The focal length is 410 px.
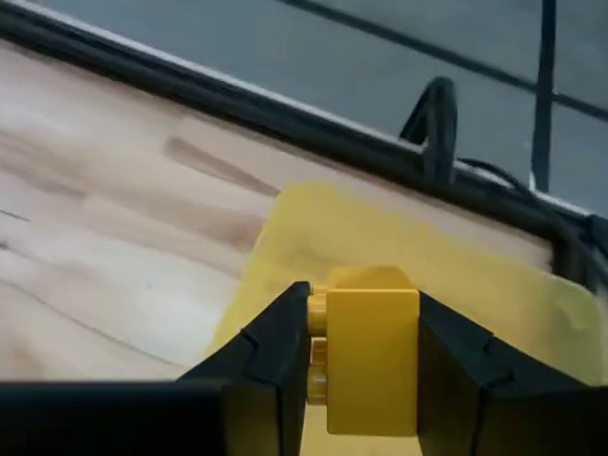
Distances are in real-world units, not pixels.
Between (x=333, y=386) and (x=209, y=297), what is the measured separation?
180mm

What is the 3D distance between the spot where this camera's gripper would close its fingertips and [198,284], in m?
0.169

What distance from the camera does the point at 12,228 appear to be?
255 mm

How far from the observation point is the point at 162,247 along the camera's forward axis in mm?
265

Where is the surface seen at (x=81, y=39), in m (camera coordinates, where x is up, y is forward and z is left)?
(0.140, 0.310, 0.165)

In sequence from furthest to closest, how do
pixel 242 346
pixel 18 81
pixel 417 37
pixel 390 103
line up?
pixel 417 37
pixel 390 103
pixel 18 81
pixel 242 346

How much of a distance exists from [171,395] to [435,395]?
57 millimetres

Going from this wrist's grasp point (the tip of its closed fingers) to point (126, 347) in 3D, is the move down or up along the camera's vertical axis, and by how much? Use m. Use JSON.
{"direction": "down", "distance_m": 0.048}

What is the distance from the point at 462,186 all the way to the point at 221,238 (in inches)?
6.96

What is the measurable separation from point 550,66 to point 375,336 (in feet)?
7.297

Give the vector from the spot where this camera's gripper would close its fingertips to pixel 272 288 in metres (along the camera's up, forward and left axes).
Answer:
(-0.019, 0.154, 0.033)

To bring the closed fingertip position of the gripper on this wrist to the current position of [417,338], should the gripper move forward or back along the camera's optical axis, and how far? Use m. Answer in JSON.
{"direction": "back", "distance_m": 0.024}

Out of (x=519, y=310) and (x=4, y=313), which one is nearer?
(x=4, y=313)

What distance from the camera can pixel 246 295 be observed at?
258mm

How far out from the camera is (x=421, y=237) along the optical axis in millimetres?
297

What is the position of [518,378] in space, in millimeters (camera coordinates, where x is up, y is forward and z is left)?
(-22, 59, -31)

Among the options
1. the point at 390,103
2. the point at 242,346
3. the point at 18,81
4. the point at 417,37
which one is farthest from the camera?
the point at 417,37

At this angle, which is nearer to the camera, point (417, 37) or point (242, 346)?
point (242, 346)

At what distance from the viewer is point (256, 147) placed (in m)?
0.312

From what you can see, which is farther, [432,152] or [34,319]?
[432,152]

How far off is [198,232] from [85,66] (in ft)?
0.545

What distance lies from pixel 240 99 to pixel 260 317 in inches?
10.07

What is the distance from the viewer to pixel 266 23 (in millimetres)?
1701

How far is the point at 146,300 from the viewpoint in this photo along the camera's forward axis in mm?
247

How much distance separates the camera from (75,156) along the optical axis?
11.22 inches

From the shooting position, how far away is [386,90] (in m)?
1.624

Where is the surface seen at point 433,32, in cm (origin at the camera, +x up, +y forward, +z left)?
(88.0, 183.6, -58.5)
